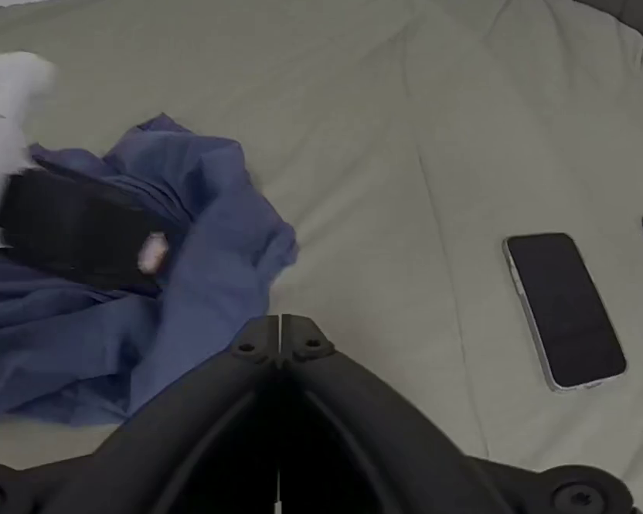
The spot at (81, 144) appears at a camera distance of 0.44 metres.
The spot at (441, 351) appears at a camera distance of 0.32 metres.
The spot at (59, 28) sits 0.67 metres from the camera.
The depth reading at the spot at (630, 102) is 0.49 metres.
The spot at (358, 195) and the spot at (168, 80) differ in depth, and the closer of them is the spot at (358, 195).
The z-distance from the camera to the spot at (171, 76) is 0.54 metres.
